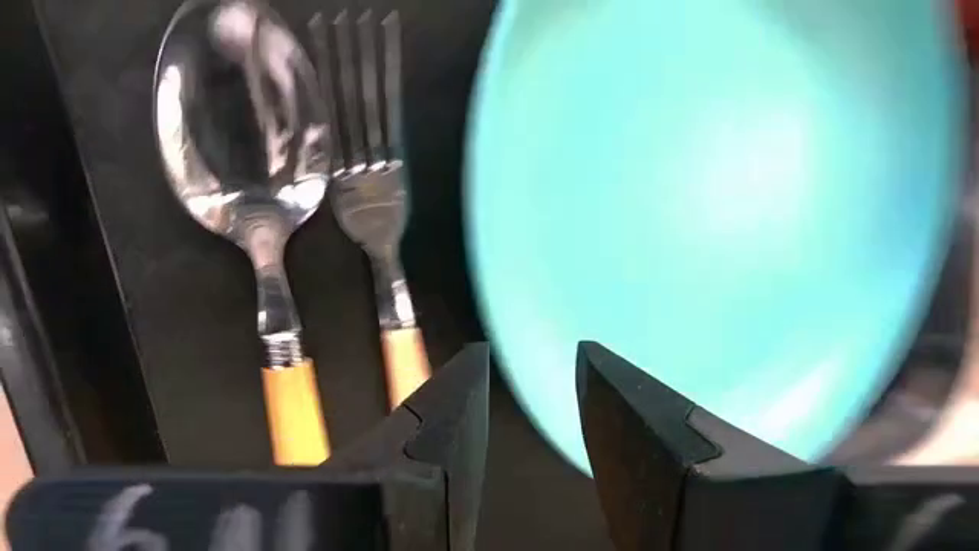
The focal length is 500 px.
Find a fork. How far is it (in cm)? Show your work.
Position in the image: (369, 185)
Opposite edges: (336, 213), (407, 204)
Apparent size = sqrt((407 - 336)^2 + (213 - 204)^2) = 72 px
Physical size ≈ 2.2 cm
Depth = focal length * physical size / apparent size = 500 * 2.2 / 72 = 15.3 cm
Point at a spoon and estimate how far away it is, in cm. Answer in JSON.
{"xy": [236, 89], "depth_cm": 13.6}
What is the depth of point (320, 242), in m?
0.151
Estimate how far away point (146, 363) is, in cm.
13.6
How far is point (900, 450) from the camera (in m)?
0.292
